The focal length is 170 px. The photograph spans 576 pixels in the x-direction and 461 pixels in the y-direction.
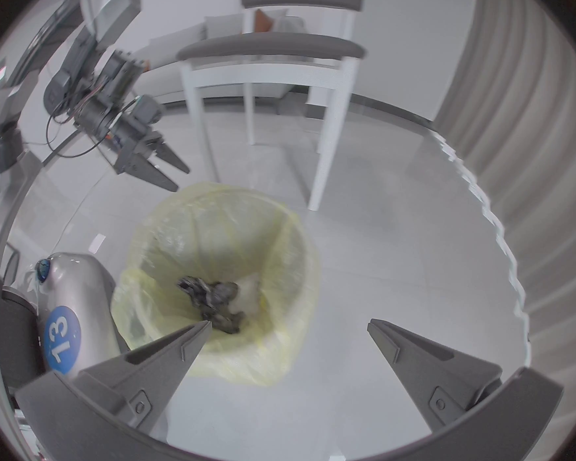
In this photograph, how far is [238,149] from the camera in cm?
75.8

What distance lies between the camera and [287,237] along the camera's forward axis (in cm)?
21.9

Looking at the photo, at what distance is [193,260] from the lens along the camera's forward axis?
26.1cm

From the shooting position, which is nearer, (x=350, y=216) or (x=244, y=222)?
(x=244, y=222)

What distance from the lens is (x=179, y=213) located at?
0.219m

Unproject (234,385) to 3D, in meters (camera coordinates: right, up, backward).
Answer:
(-0.113, -0.327, -0.270)

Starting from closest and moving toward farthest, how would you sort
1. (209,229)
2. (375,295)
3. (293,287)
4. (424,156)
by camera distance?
(293,287) < (209,229) < (375,295) < (424,156)

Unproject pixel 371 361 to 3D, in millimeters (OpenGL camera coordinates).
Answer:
(195, -303, -308)

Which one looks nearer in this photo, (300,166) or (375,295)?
(375,295)

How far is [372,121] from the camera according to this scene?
115.7cm

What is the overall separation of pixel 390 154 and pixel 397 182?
0.900ft

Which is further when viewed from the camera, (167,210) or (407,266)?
(407,266)

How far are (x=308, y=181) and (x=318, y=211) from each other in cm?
15.5

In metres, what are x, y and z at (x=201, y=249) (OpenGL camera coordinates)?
(-0.147, -0.032, -0.270)

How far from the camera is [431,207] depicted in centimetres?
61.9

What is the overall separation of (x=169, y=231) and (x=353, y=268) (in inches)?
16.93

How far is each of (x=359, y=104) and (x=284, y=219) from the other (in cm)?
189.6

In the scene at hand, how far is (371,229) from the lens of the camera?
52.5cm

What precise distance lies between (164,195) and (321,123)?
99.3 cm

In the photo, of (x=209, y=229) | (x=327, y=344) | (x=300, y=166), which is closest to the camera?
(x=209, y=229)

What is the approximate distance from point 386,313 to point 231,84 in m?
1.420

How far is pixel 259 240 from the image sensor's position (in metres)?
0.290

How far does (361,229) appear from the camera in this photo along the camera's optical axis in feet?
1.719
